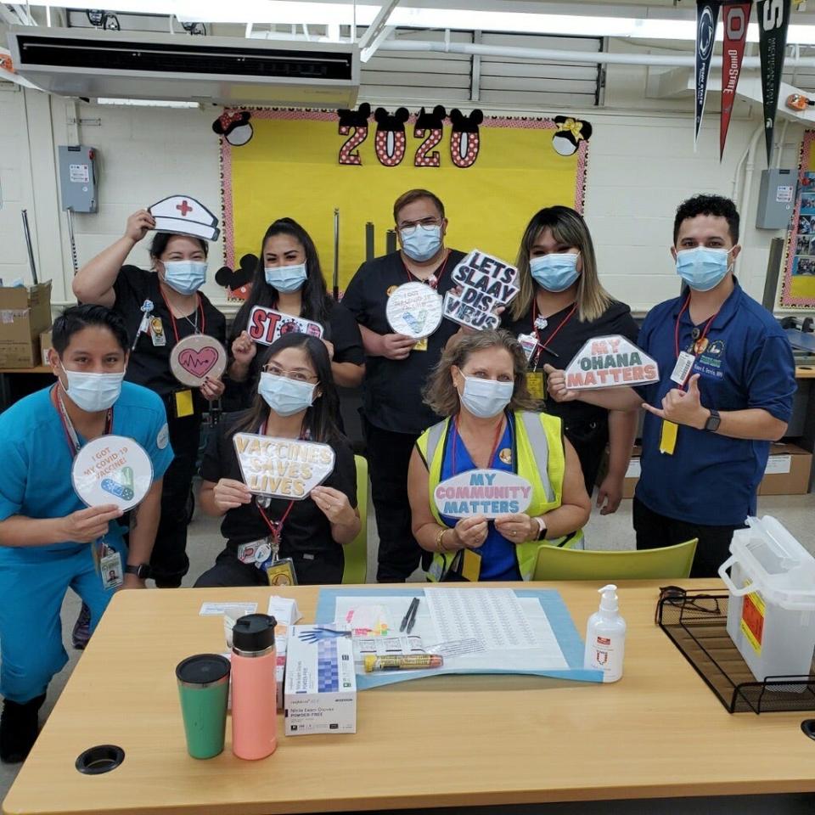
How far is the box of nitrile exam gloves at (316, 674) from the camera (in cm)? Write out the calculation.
Opposite edges: (317, 625), (317, 735)
Real span ≈ 20.2 cm
Span in the image = 735 - 625 = 110 px
Focal length ≈ 730 px
Distance = focal length * real span / span in the image = 730 * 20.2 / 110 = 134.1 cm
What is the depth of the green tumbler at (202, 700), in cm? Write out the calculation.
Opposite edges: (203, 653), (202, 759)
Real span ≈ 18.3 cm
Span in the image = sqrt((203 - 202)^2 + (759 - 653)^2) = 106 px
Distance = focal length * real span / span in the image = 730 * 18.3 / 106 = 126.0 cm
